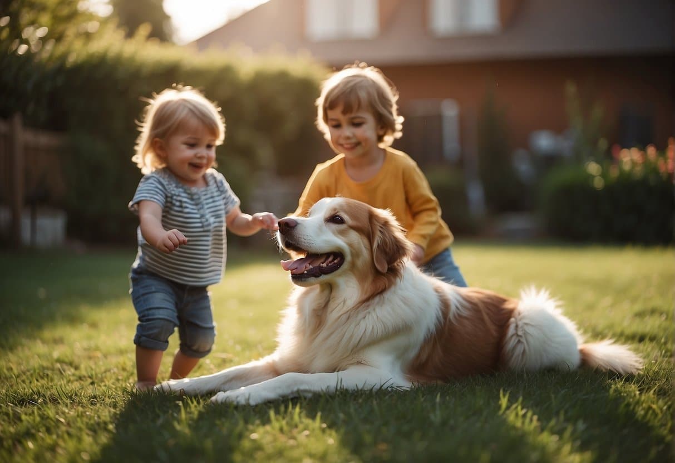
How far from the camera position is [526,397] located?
2.91 meters

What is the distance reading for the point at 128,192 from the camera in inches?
430

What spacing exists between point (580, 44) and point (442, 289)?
18.5 meters

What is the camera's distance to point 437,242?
4414 mm

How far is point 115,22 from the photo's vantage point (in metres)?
8.37

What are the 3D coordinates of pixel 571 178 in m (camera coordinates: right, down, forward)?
(4.97, -1.13, 13.16)

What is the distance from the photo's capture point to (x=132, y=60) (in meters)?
10.9

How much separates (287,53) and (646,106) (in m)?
11.8

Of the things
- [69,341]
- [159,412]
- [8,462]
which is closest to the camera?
[8,462]

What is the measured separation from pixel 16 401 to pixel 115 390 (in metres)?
0.46

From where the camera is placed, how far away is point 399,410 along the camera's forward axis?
8.52 feet

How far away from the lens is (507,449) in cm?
218

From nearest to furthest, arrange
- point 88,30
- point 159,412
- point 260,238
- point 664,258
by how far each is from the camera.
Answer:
point 159,412, point 88,30, point 664,258, point 260,238

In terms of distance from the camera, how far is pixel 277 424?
7.96 ft

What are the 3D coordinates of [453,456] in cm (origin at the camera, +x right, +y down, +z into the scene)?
(39, 76, 209)

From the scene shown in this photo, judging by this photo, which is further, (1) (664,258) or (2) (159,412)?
(1) (664,258)

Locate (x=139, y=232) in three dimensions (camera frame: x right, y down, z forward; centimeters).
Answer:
(-116, 1, 366)

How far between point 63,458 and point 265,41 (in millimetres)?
21031

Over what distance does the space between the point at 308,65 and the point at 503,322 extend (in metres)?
11.4

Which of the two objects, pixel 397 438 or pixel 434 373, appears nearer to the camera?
pixel 397 438

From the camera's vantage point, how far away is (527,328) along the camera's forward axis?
364 cm

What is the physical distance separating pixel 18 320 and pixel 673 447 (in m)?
4.89

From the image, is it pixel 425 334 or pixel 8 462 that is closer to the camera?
pixel 8 462
